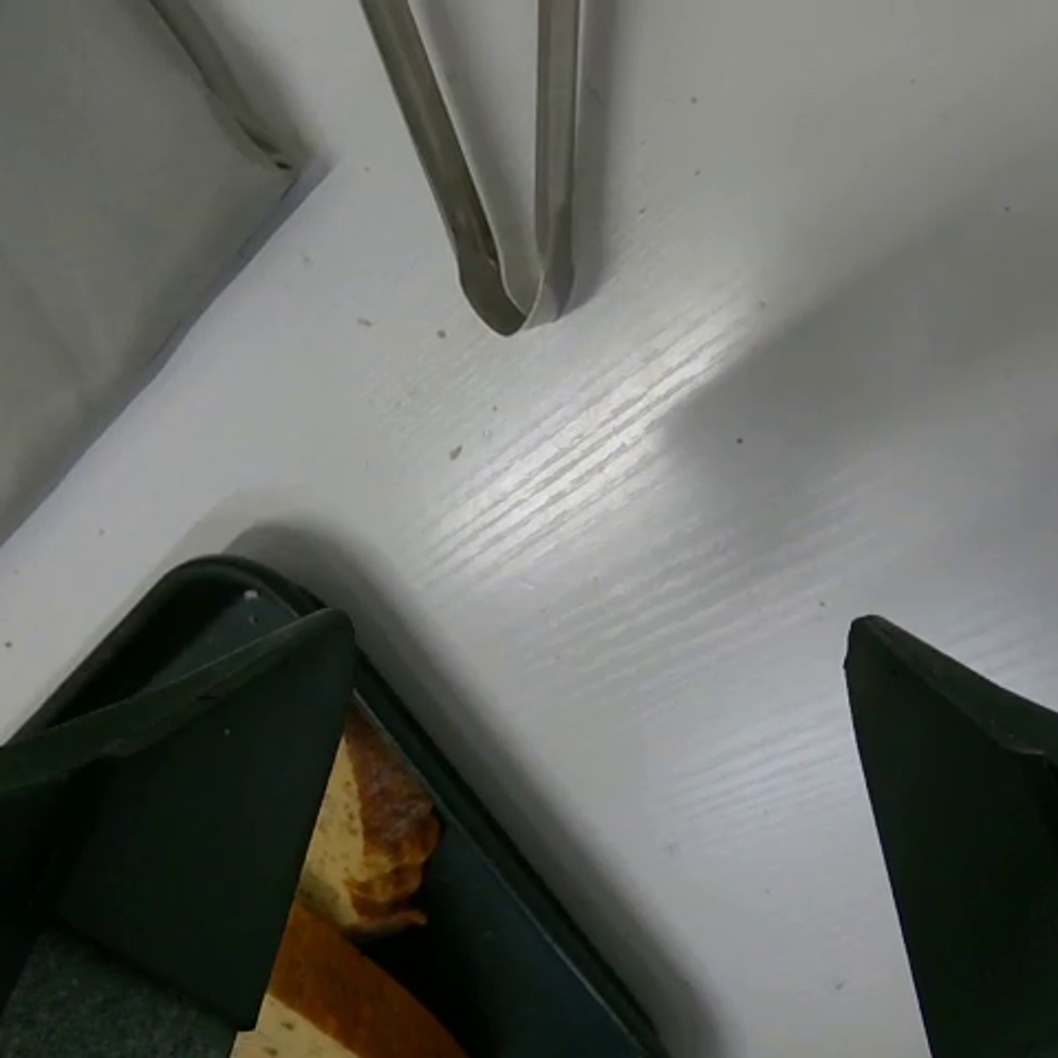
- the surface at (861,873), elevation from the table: 0.0 in.
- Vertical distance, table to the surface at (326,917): 1.1 in.
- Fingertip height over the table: 3.0 in.
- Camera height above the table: 8.0 in.
